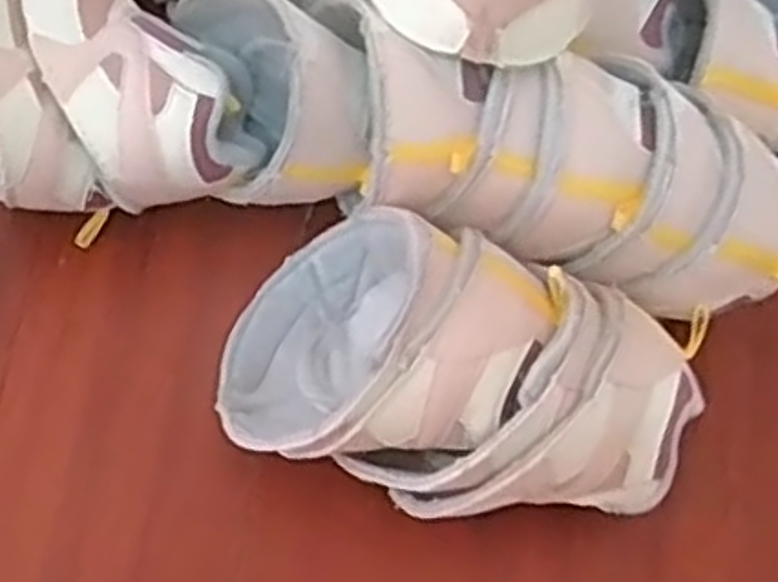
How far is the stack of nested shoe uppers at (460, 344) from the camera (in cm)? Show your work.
Edge pixels: (243, 309), (673, 480)
Real size ~ 19.8 cm
Apparent size = sqrt((673 - 243)**2 + (480 - 309)**2) = 463 px
Focal length ~ 1110 px
Distance = focal length * real size / apparent size = 1110 * 19.8 / 463 = 47.5 cm
